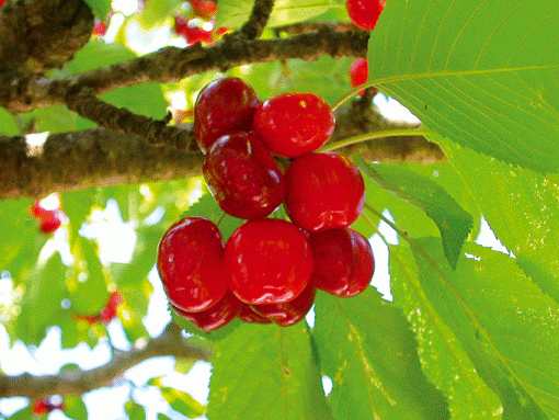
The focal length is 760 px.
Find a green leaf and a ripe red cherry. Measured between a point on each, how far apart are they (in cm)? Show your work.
Green leaf: pixel (438, 344), depth ≈ 21.6 cm
Ripe red cherry: pixel (192, 264), depth ≈ 17.8 cm
Offset across the image ≈ 7.1 cm
Depth offset = 21.6 − 17.8 = 3.8 cm
Total distance = √(offset across the image² + depth offset²) = √(7.1² + 3.8²) = 8.1 cm
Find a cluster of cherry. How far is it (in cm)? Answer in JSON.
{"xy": [253, 195], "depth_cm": 17.2}
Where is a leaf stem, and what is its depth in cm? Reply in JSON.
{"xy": [374, 136], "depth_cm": 20.5}
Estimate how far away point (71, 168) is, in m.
0.273
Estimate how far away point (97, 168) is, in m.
0.277
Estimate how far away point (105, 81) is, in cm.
24.9
